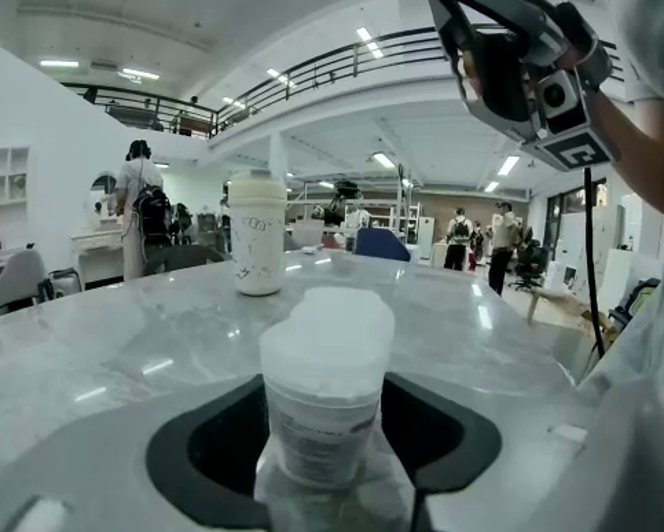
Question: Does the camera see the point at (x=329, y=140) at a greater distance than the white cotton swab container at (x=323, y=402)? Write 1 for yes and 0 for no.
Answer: 1

